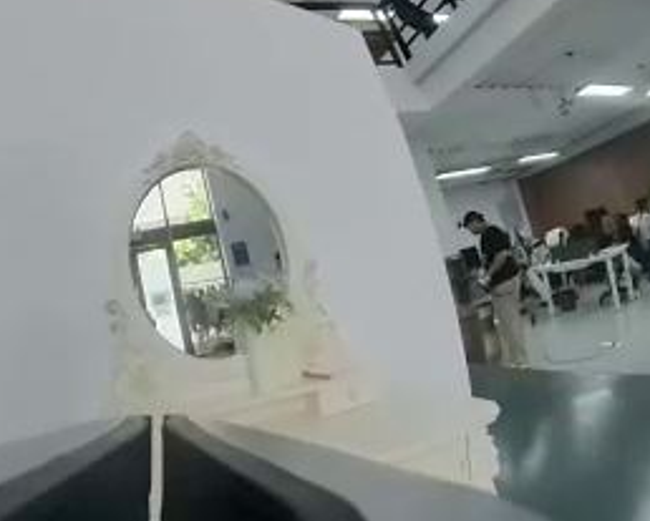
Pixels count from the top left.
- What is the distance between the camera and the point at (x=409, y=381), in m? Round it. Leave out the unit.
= 1.29
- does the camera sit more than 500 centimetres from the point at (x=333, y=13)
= No
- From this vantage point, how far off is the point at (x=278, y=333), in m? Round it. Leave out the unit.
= 1.09
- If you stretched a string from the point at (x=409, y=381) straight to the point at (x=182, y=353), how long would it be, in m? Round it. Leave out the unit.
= 0.73
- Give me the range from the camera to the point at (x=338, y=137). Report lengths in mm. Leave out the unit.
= 1303
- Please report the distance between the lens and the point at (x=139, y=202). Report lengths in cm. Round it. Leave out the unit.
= 96
